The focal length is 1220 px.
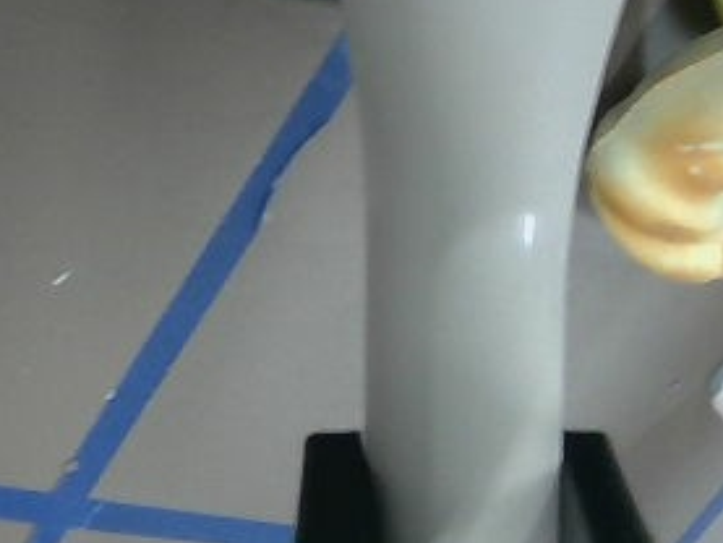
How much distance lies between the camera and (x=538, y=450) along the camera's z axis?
5.60 inches

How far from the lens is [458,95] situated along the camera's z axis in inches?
5.16

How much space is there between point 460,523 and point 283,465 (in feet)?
0.62

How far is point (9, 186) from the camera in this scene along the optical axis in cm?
24.4

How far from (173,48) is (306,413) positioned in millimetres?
115

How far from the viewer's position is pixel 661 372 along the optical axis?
37.2 centimetres

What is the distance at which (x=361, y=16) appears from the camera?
13.6 cm

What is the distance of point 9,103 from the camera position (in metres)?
0.23

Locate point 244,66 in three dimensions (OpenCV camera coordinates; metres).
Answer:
(-0.024, -0.042, 0.249)

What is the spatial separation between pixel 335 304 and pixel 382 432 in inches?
6.15

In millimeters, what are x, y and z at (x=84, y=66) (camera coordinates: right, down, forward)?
(-53, -40, 234)

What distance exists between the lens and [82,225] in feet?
0.84

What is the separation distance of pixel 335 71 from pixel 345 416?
0.341ft

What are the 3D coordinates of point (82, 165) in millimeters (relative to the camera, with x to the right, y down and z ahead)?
(-57, -21, 247)

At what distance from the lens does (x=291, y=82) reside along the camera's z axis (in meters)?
0.26

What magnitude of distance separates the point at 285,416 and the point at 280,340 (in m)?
0.03

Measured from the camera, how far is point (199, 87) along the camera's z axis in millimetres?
248
